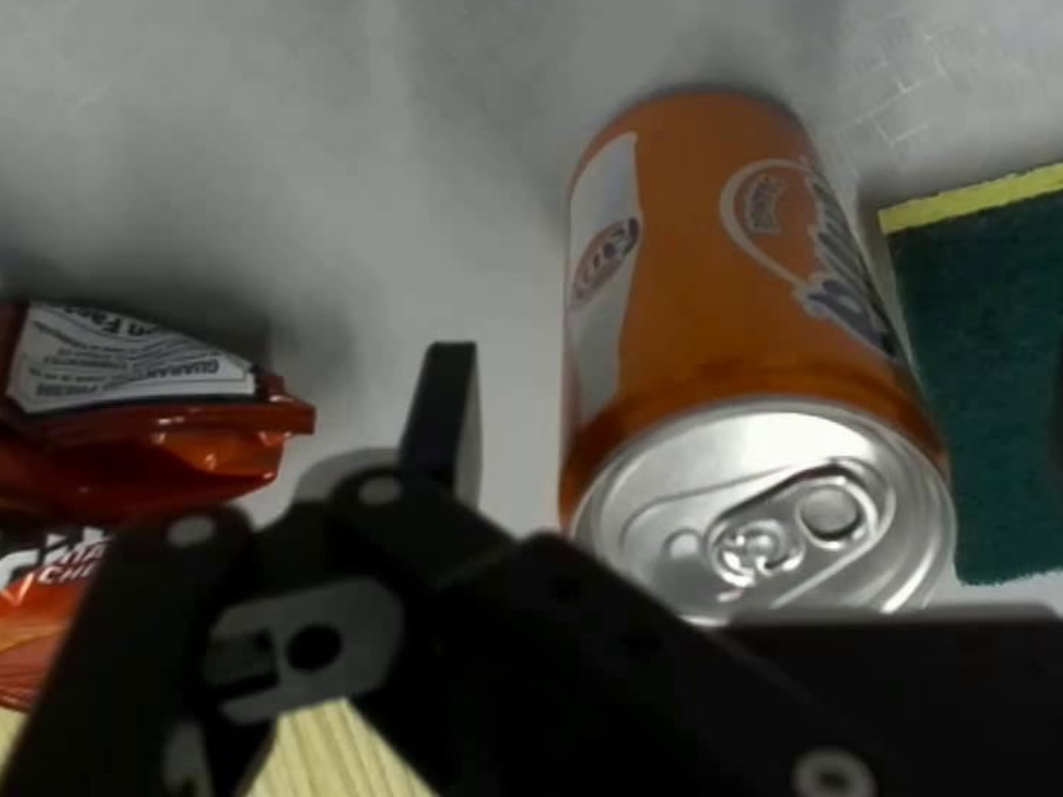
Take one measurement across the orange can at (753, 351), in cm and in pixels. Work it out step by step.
Real size ≈ 5.0 cm
Edge pixels: (565, 366), (898, 340)
Apparent size = √((898 − 565)² + (366 − 340)²) = 334 px
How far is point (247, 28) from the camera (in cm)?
21.4
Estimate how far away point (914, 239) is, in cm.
22.7
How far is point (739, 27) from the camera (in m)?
0.21
